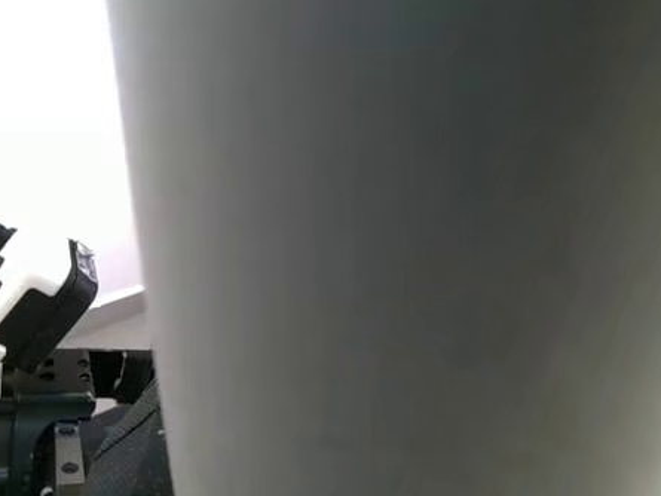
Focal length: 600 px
The point at <324, 354> — depth (m)?
=> 0.052
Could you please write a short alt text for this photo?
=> A large, smooth grey surface fills most of the view, with black and white mechanical parts at the lower left.
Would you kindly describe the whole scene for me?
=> Most of the picture is taken up by a plain, blurry grey surface very near the camera. Along the left side there is a very bright, pale background, with black and white mechanical parts and some dark textured material below it.
Tell me if the point at pixel <440, 276> is beyond 0.096 meters from the camera. (yes/no)
=> No.
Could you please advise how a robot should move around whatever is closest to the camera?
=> It would be best to move slowly and back away gently first, as the nearby surface blocks most of the view and its full shape can't be seen.
Are the camera and the point at <277, 293> more than 0.034 meters apart? (yes/no)
=> Yes.
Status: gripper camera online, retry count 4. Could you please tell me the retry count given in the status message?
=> The retry count is 4.
Quick sanity check: the point at <213, 360> more than 0.04 meters out from the camera? (yes/no)
=> Yes.
